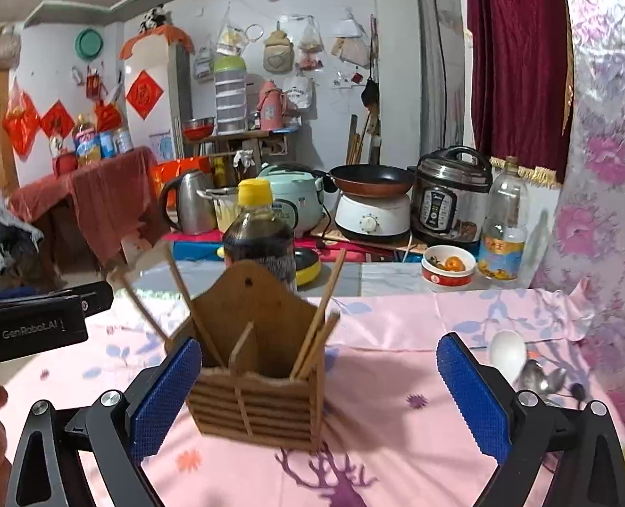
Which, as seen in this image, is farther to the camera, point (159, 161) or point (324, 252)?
point (159, 161)

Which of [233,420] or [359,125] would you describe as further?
[359,125]

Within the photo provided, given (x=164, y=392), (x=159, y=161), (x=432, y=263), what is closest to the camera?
(x=164, y=392)

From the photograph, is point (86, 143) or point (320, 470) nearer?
point (320, 470)

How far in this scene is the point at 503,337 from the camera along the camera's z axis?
14.01 inches

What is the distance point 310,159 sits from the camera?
7.594 ft

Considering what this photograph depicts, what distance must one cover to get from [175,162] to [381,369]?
197.2cm

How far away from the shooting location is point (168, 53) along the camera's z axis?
167.0 centimetres

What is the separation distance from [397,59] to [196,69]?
1649 millimetres

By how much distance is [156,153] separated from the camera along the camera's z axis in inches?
81.66

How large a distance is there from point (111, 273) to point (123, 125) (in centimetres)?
151.7

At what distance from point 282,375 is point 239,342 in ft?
0.23

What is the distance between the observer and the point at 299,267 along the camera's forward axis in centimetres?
61.9

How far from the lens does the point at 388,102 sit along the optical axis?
184.4 centimetres

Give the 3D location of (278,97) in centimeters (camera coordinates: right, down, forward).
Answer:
(-24.2, -107.5, 178.5)

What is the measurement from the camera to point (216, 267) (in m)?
0.75

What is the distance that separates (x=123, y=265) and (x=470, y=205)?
80.50 inches

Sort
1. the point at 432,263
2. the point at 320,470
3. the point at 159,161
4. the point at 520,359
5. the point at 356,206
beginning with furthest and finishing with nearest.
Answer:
the point at 159,161
the point at 356,206
the point at 432,263
the point at 520,359
the point at 320,470

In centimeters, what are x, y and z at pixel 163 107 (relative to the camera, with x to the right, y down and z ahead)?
(-119.4, -116.5, 189.1)

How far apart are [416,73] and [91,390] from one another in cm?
231.0

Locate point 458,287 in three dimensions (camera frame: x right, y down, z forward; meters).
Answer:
(0.288, 0.068, 0.521)

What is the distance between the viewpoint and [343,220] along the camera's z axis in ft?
2.71

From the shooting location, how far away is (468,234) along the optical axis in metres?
0.74
